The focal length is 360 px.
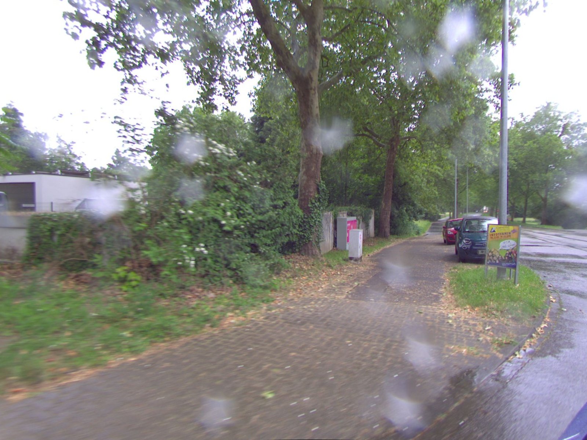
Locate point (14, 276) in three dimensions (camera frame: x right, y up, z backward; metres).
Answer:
(-3.98, -0.77, -5.43)

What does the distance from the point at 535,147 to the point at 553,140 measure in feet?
8.14

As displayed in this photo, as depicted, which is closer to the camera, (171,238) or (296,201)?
(171,238)

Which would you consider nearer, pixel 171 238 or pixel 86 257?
pixel 171 238

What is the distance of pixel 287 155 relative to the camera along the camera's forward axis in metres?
8.62

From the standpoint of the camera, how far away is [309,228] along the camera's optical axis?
1072cm

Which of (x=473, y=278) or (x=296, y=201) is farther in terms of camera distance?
(x=296, y=201)

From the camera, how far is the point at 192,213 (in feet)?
18.7

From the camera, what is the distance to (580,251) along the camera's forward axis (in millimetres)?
14819

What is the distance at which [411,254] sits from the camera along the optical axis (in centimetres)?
1443

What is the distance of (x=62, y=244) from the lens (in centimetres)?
618

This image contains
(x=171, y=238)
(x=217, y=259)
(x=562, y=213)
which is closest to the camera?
(x=171, y=238)

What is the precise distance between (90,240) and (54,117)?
1.98 meters

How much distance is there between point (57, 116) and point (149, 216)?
2.06 meters

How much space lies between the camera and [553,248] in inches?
635

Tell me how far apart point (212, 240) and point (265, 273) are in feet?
4.99

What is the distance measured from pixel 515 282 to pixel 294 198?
5.55 metres

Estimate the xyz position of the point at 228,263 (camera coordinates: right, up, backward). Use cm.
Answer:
(-131, -84, -742)

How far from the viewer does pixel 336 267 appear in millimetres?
9877

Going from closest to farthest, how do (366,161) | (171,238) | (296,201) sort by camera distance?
(171,238)
(296,201)
(366,161)

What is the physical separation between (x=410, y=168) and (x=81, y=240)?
113ft

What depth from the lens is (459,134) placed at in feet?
62.6

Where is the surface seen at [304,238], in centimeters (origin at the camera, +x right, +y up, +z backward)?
(35, -51, -1077)
